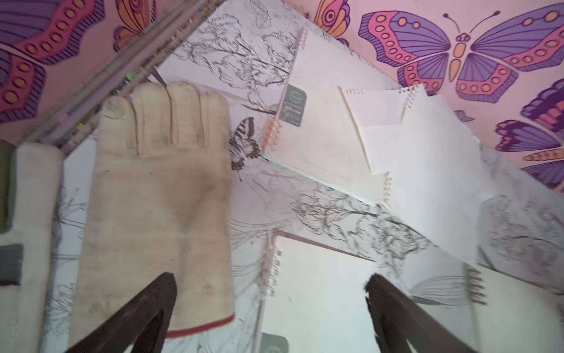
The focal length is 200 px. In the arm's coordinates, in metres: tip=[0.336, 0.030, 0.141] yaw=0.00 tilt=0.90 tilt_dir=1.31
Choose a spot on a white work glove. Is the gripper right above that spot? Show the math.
White work glove: at (159, 199)
Spot straight below the gripper: (235, 271)
Error right in the picture ≈ -0.081 m
Error up in the picture ≈ 0.062 m
Picture right, in the arm's axes = (cos(yaw), sin(yaw)) = (cos(0.00), sin(0.00)) = (1.000, 0.000)
Picture up, in the arm's axes = (-sin(yaw), cos(yaw)) = (0.000, 1.000)
Move = error right · picture right + error up · picture up = -0.081 · (1.000, 0.000) + 0.062 · (0.000, 1.000) = (-0.081, 0.062) m
Goal = tip + move = (0.336, 0.030) + (-0.081, 0.062) = (0.255, 0.092) m
Length of the move = √((-0.081)² + 0.062²) = 0.102 m
Lined up (within 0.02 m)? 0.102 ≥ 0.02, so no
